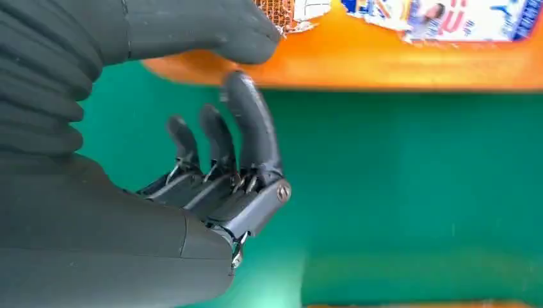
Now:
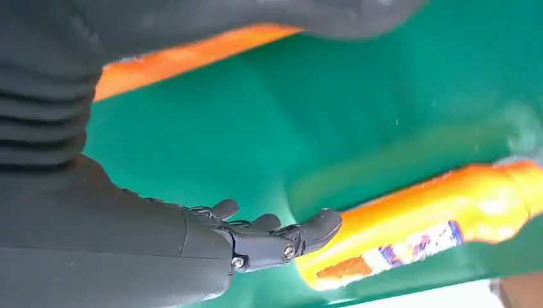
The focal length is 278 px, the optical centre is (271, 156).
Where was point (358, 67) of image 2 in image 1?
[439, 146]
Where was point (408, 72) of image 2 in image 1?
[482, 167]
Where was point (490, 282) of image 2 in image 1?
out of view
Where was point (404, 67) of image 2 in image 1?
[480, 160]
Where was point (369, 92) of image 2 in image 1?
[439, 174]
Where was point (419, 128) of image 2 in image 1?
[472, 227]
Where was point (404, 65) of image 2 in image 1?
[480, 159]
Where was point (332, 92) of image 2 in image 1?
[405, 162]
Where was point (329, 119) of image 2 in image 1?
[391, 188]
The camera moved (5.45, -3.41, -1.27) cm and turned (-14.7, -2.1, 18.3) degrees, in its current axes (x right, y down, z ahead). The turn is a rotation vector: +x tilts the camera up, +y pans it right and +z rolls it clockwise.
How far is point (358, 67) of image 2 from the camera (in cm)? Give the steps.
Same point in image 1: (439, 146)
Lens distortion: small
Corrected for the turn = (439, 146) rotated by (14.7, 2.1, -18.3) degrees = (441, 12)
Shift in x = 441 − 358 = 83 px
Pixels from centre = 441 − 271 = 170 px
Depth = (focal length × move right − pixels from centre × move ahead) ÷ shift = (278 × 5.45 − 170 × (-1.27)) ÷ 83 = (1515.1 − (-215.9)) ÷ 83 = 1731 ÷ 83 = 20.9 cm
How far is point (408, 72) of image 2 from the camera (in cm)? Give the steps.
Same point in image 1: (482, 167)
Lens distortion: small
Corrected for the turn = (482, 167) rotated by (14.7, 2.1, -18.3) degrees = (491, 20)
Shift in x = 491 − 408 = 83 px
Pixels from centre = 491 − 271 = 220 px
Depth = (focal length × move right − pixels from centre × move ahead) ÷ shift = (278 × 5.45 − 220 × (-1.27)) ÷ 83 = (1515.1 − (-279.4)) ÷ 83 = 1794.5 ÷ 83 = 21.6 cm
